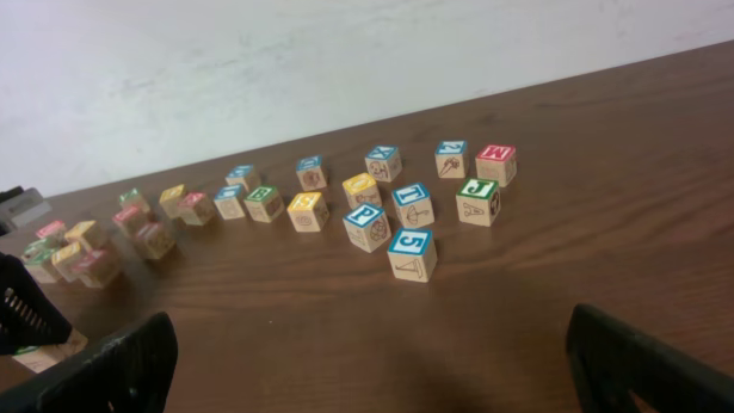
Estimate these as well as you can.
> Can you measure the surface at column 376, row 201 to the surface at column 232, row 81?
330 millimetres.
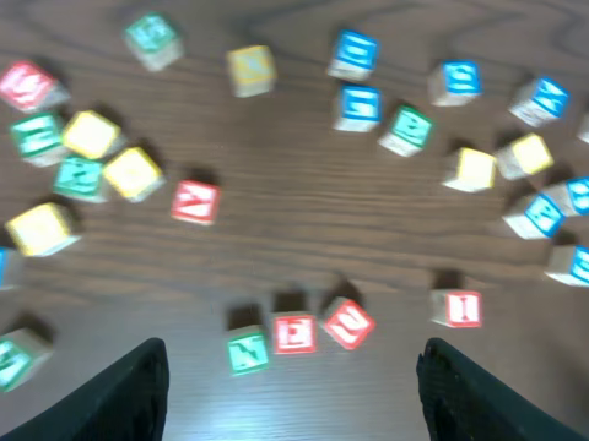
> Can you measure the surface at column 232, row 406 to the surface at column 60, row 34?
351 millimetres.
